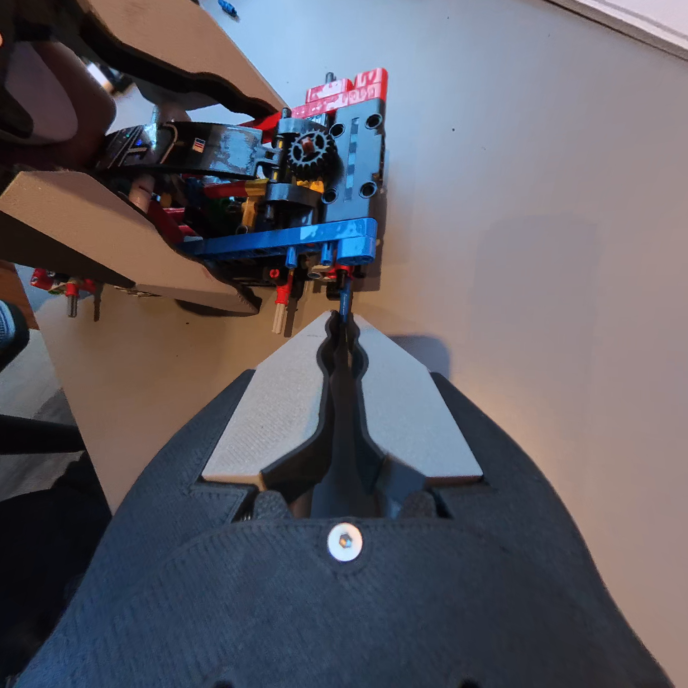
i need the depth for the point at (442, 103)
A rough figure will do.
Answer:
169 mm.
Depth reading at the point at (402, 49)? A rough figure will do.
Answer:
186 mm.
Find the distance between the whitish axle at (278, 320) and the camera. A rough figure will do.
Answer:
149 mm.
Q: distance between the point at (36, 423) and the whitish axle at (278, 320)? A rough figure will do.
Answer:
454 mm.
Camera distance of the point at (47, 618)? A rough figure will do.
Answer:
191 mm.
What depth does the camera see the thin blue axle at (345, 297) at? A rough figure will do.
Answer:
144 mm.
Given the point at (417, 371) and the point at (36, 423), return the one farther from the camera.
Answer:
The point at (36, 423).
